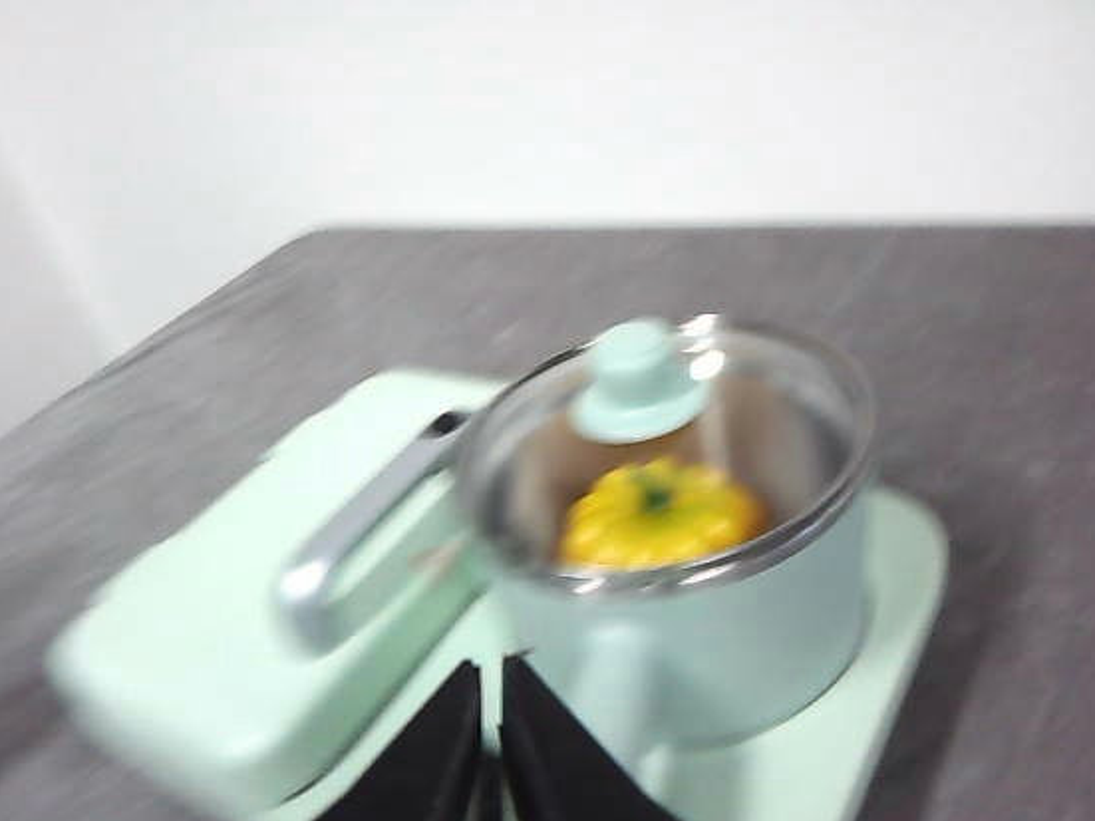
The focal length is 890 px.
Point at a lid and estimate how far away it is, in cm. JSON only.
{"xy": [760, 402], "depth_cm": 36.6}
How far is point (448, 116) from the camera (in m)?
0.901
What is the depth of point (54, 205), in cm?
141.6
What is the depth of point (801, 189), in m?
0.749
